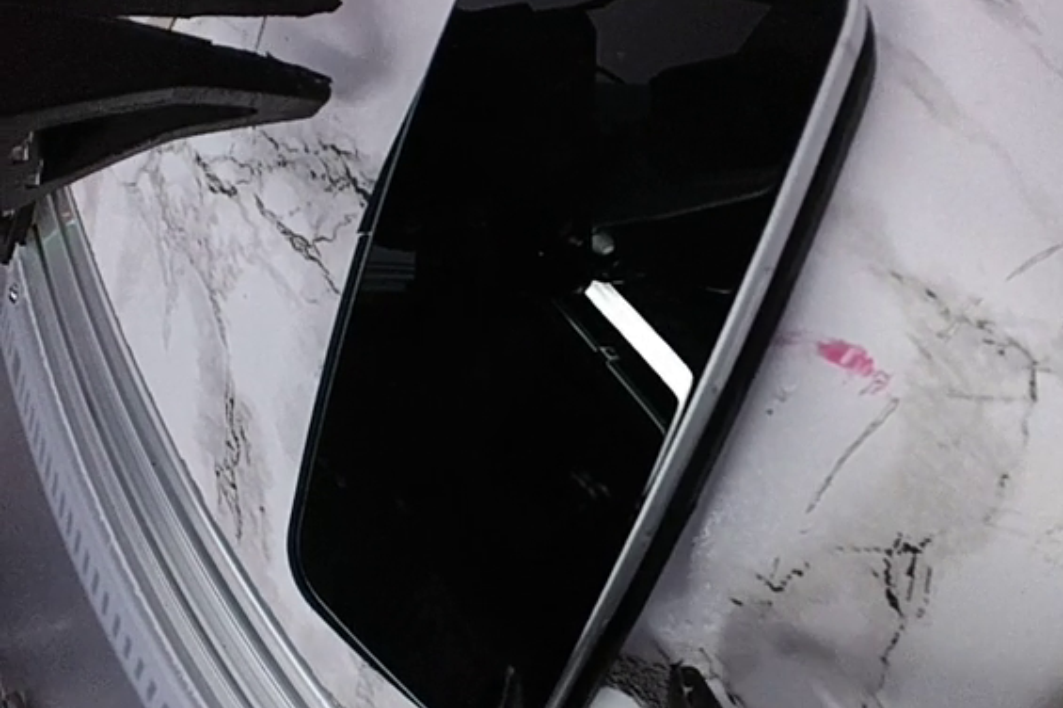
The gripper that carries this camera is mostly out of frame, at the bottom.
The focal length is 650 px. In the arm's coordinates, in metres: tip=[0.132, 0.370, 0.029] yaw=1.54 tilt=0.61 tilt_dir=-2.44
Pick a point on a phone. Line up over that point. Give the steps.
Phone: pixel (595, 209)
Where the gripper would land: (629, 665)
Offset right in the image: about 0.000 m
Offset up in the image: about 0.076 m
Image right, in the arm's axes = (cos(yaw), sin(yaw)) = (cos(1.54), sin(1.54)) = (0.031, 1.000)
Image up, in the arm's axes = (-sin(yaw), cos(yaw)) = (-1.000, 0.031)
Move = offset right * image right + offset up * image up = 0.000 * (0.031, 1.000) + 0.076 * (-1.000, 0.031) = (-0.076, 0.002) m
Target = tip + move = (0.132, 0.370) + (-0.076, 0.002) = (0.056, 0.372) m
Distance to move = sqrt((-0.076)^2 + 0.002^2) = 0.076 m
Lined up to begin with (within 0.02 m)? 0.076 >= 0.02, so no
